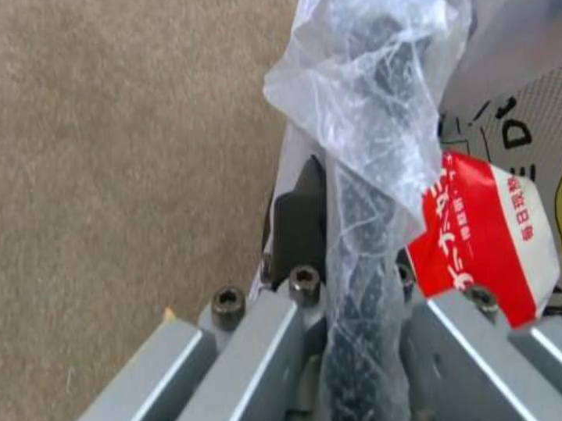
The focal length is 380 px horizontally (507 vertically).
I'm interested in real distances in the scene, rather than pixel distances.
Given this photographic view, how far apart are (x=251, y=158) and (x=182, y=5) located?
16.1 cm

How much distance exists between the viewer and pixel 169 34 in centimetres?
42.0

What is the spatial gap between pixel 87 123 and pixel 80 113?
0.010 m

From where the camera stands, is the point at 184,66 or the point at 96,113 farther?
the point at 184,66

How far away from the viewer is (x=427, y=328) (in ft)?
0.299

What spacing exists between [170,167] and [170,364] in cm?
32.2

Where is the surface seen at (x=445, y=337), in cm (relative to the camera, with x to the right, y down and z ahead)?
(3.6, 2.1, 8.4)

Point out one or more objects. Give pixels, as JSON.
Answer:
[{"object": "red wrapper", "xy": [485, 232]}]

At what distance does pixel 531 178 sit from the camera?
0.761 feet

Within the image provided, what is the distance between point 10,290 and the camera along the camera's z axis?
31.9 centimetres

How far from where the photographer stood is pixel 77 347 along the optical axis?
32.3cm

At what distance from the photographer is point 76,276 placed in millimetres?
336

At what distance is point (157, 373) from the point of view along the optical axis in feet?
0.248

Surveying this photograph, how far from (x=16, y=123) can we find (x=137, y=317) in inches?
6.99

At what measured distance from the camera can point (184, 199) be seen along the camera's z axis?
37.9 cm

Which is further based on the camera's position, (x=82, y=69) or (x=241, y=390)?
(x=82, y=69)

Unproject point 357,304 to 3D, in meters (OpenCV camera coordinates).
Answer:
(0.020, 0.018, 0.100)

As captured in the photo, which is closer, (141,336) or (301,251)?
(301,251)
